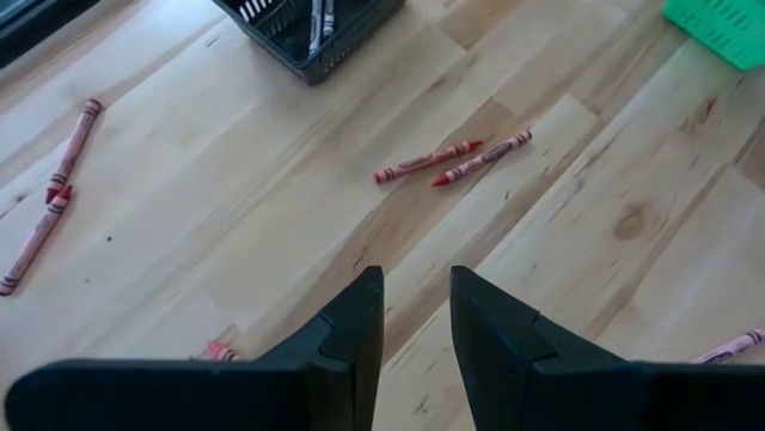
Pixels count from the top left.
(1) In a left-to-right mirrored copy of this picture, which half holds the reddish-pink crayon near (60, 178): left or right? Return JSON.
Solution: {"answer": "right"}
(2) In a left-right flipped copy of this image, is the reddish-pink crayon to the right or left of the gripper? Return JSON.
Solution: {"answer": "right"}
